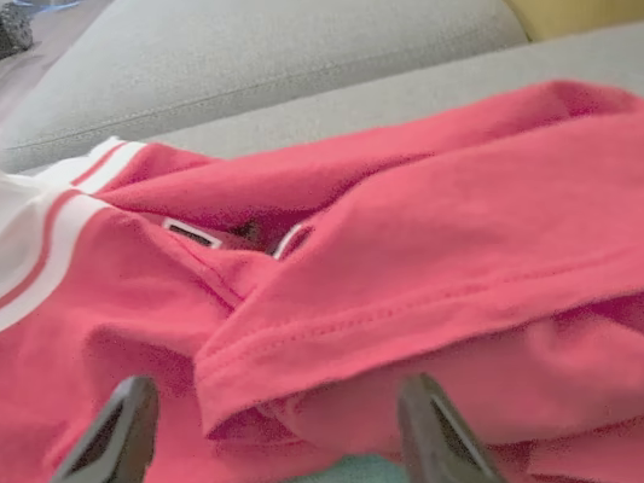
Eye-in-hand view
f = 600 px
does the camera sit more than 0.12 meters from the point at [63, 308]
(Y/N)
Y
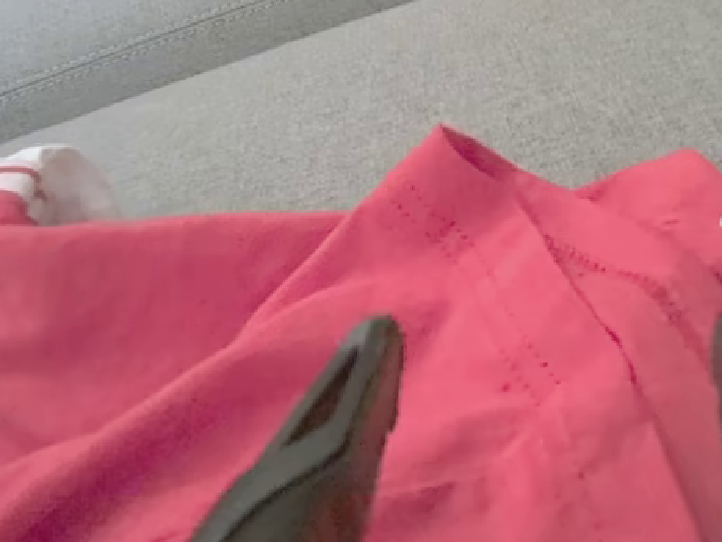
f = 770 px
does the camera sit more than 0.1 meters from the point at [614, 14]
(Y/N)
Y
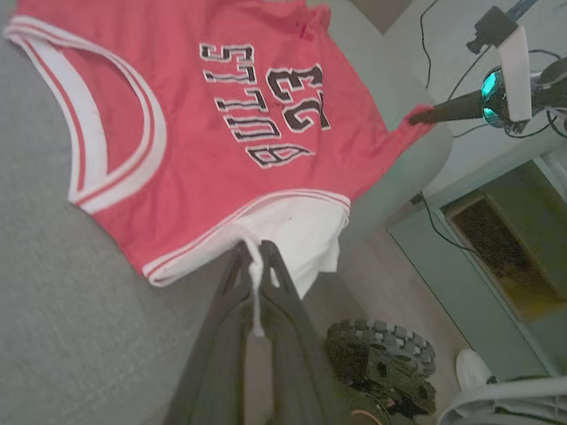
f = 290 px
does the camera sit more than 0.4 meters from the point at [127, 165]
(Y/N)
N
